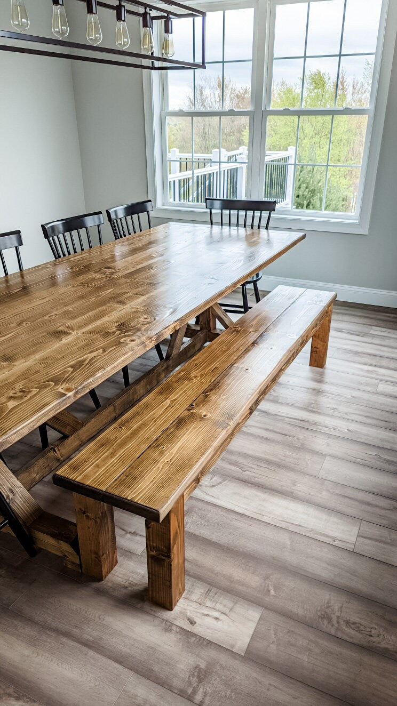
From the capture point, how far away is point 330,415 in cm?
262

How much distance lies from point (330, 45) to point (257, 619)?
4008 millimetres

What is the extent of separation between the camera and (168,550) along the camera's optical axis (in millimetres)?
1454

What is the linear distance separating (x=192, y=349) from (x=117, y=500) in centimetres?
182

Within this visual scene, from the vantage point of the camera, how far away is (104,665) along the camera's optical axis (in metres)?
1.39

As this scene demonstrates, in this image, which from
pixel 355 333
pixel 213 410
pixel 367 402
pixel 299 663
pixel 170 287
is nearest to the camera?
pixel 299 663

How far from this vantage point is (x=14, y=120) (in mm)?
4219

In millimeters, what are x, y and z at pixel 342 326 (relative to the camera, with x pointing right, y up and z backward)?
(1127, 206, -3803)

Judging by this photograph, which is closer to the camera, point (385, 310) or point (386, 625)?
point (386, 625)

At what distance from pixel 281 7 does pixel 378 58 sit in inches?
35.4

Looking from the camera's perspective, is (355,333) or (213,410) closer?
(213,410)

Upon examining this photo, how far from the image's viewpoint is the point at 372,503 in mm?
2004

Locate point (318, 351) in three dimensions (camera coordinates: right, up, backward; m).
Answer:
(0.76, 0.01, -3.07)

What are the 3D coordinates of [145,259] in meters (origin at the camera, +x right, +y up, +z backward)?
(-0.29, 0.51, -2.64)

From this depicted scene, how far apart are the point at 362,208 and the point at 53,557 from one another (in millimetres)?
3479

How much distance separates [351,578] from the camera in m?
1.67

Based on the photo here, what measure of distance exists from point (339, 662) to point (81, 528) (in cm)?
86

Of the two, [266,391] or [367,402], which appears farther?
[367,402]

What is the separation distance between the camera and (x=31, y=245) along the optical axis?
466 centimetres

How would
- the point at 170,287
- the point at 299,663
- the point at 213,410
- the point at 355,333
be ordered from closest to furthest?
1. the point at 299,663
2. the point at 213,410
3. the point at 170,287
4. the point at 355,333

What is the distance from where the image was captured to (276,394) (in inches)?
111

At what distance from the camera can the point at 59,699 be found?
131 cm

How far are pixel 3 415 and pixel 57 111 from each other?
4.26 metres
